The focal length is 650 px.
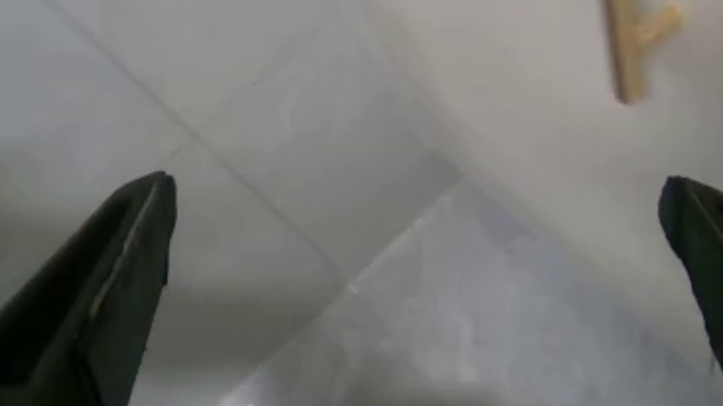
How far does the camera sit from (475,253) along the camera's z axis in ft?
2.971

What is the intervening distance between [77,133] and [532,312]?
57.7 cm

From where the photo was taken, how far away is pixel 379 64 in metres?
0.730

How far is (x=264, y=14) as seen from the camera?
24.10 inches

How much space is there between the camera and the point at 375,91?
29.64 inches

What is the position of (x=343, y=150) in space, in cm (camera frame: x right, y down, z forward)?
(-1.9, -6.2, 78.1)

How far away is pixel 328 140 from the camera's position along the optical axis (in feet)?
2.491

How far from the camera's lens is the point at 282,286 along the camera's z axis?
0.875m

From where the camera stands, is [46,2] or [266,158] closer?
[46,2]

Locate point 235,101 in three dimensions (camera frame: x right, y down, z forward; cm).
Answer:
(-12.6, -10.3, 66.1)

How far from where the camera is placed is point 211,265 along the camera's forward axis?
785 millimetres

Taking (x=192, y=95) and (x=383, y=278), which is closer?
(x=192, y=95)

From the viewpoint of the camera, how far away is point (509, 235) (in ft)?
2.937

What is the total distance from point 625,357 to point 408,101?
403mm

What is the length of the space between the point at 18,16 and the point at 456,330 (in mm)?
628

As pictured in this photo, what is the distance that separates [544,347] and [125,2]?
0.615m

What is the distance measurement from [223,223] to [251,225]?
0.120 ft

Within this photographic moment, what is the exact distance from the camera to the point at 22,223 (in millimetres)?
628

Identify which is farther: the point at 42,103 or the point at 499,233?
the point at 499,233

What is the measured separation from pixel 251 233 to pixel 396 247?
0.817ft

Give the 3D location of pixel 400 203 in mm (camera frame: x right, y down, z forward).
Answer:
(57, 2, 891)
